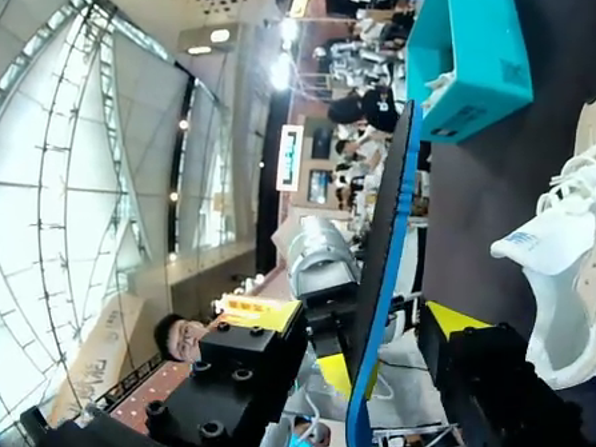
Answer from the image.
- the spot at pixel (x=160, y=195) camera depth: 18.0 feet
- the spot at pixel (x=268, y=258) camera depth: 24.7 feet
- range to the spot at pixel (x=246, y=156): 22.5 feet
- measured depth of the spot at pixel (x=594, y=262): 0.4 feet
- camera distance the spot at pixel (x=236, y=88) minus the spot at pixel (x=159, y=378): 9.3 feet
